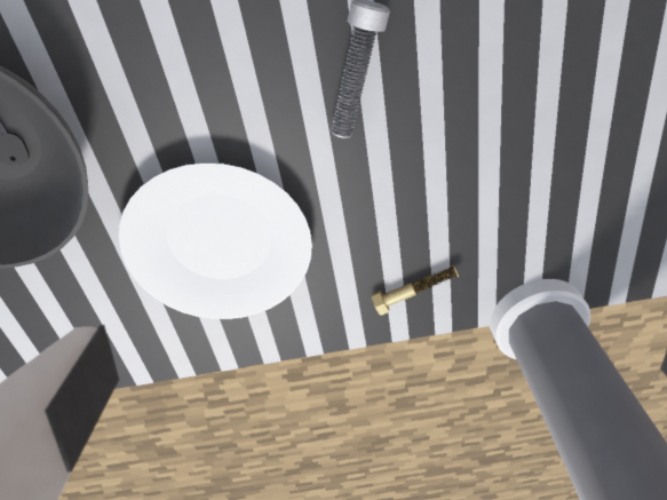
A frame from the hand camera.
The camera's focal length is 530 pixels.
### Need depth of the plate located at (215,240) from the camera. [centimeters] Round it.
43 cm

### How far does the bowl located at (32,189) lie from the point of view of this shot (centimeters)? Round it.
39 cm

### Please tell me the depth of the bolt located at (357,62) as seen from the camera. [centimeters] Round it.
34 cm

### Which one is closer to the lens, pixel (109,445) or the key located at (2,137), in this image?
the key located at (2,137)

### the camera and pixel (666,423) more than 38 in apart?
yes

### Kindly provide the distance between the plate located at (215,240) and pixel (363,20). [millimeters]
206 mm

